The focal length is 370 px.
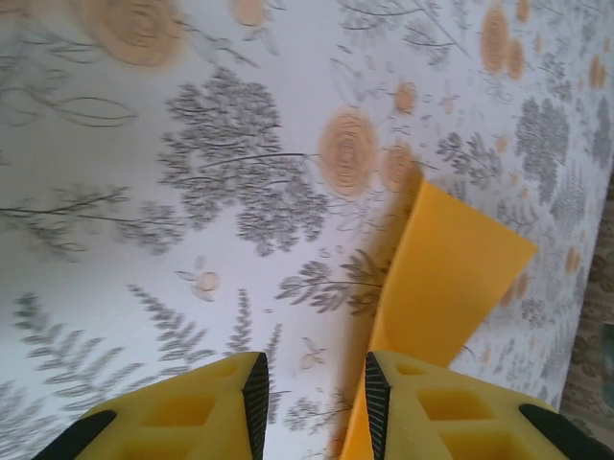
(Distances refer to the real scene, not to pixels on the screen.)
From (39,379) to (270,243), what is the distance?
3.53 inches

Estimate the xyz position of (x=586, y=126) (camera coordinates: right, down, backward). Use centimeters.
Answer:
(34.6, -13.0, -46.2)

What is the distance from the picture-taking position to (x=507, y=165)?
1.038 ft

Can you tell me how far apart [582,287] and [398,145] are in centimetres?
55.2

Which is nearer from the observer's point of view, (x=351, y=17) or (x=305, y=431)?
(x=351, y=17)

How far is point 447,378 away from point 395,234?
0.152 meters

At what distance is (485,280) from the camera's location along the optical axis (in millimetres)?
201

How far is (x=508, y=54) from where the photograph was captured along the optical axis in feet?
0.942

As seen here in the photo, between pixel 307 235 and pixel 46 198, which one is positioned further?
pixel 307 235

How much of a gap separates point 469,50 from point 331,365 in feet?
0.721

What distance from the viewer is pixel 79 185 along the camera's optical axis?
0.110 m

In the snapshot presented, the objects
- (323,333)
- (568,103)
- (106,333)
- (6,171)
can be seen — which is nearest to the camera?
(6,171)

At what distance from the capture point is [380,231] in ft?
0.691

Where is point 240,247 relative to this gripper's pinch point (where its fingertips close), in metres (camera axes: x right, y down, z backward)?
(-0.030, -0.027, -0.057)

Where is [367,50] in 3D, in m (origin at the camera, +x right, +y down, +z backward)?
(0.028, -0.089, -0.182)

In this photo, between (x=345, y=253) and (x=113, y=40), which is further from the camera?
(x=345, y=253)

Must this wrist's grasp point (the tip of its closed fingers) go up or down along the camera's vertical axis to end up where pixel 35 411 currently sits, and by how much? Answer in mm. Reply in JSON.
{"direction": "down", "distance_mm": 20}

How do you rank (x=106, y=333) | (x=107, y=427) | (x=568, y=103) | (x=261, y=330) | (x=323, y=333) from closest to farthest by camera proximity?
(x=107, y=427)
(x=106, y=333)
(x=261, y=330)
(x=323, y=333)
(x=568, y=103)

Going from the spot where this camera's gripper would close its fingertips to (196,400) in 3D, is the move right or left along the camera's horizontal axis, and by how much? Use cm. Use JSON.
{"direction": "left", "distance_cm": 2.3}

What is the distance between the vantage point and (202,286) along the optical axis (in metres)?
0.142

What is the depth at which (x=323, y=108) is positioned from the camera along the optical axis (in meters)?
0.169

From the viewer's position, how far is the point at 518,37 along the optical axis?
0.967 ft

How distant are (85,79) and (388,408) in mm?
117

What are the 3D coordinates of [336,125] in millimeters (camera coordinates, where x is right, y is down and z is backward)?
(12, -50, -176)

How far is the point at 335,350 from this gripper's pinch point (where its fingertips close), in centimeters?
11.1

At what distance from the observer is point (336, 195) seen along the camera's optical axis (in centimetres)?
18.3

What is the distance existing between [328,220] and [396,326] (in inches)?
2.93
